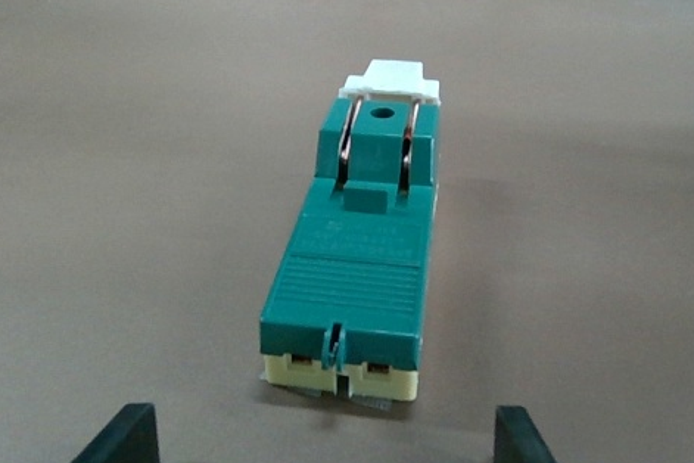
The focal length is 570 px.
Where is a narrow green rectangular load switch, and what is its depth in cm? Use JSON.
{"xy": [344, 308], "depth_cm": 15.6}
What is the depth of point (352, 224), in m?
0.184
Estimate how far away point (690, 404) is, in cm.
16.4
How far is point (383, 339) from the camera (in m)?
0.150
